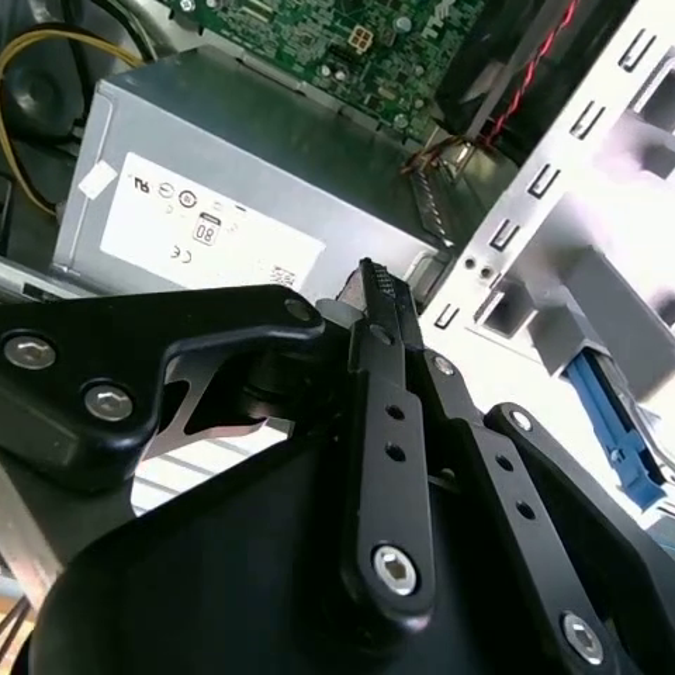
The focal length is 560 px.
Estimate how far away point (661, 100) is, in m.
0.300
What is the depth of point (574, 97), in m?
0.168
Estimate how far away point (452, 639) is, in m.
0.068
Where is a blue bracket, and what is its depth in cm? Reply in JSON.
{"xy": [623, 443], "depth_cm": 30.4}
